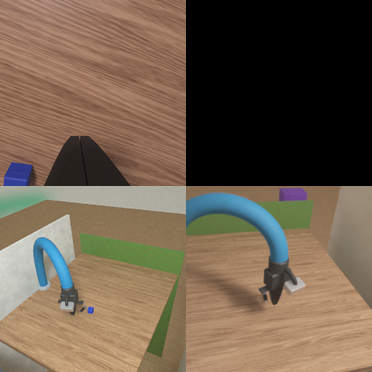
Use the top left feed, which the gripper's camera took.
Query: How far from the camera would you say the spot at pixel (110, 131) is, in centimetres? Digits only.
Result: 19.8
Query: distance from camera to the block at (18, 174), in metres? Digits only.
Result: 0.172
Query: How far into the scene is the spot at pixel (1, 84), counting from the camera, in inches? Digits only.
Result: 6.4
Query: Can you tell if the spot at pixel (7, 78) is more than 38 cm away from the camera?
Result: nope
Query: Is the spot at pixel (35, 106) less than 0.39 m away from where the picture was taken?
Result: yep
